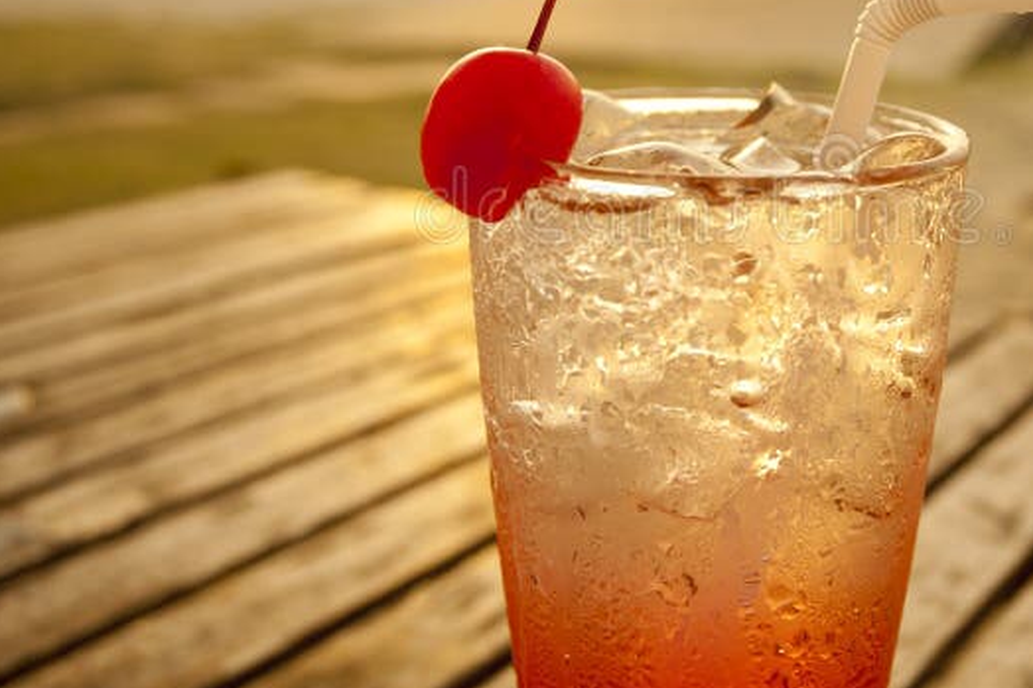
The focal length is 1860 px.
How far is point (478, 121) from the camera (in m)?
0.30
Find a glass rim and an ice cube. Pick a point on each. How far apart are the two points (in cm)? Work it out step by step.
Glass rim: pixel (769, 182), depth ≈ 28.0 cm
Ice cube: pixel (657, 160), depth ≈ 30.7 cm
Difference in the image plane ≈ 1.8 cm
Depth difference = 30.7 − 28.0 = 2.7 cm
Straight-line distance = √(difference in the image plane² + depth difference²) = √(1.8² + 2.7²) = 3.2 cm
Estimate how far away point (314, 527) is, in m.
0.42
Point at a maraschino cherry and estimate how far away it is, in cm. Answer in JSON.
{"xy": [517, 97], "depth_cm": 29.6}
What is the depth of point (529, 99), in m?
0.30
